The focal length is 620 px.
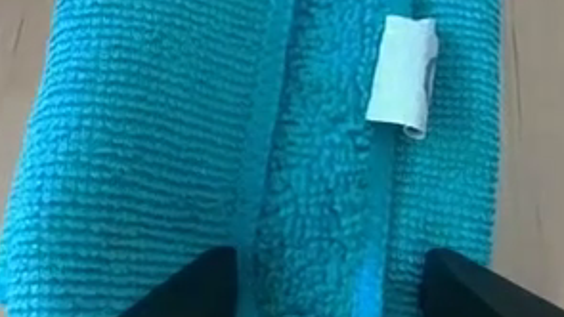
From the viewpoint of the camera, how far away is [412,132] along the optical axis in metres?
0.113

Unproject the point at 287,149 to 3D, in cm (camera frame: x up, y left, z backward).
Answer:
(0.2, -0.1, -11.4)

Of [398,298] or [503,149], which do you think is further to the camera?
[503,149]

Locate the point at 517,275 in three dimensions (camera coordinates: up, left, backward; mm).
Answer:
(-23, -47, -122)

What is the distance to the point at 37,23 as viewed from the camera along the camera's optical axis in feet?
0.470

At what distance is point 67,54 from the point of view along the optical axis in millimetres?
108

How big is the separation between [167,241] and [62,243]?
17 millimetres

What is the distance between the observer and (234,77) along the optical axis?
0.375ft

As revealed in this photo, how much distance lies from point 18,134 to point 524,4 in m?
0.118

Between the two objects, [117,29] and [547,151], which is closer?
[117,29]

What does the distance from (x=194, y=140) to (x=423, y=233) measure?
44 mm

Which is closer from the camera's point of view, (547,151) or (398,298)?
(398,298)

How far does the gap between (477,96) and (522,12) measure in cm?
3.9

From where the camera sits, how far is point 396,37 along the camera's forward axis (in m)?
0.115

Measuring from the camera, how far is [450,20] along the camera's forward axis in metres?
0.121

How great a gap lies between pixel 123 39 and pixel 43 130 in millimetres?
21

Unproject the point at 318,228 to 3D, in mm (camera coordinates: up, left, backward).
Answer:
(-12, -6, -109)

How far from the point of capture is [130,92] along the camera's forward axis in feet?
0.349

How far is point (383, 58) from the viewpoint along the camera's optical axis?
0.114 metres

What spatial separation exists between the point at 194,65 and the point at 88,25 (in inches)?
0.76

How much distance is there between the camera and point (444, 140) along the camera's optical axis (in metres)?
0.115
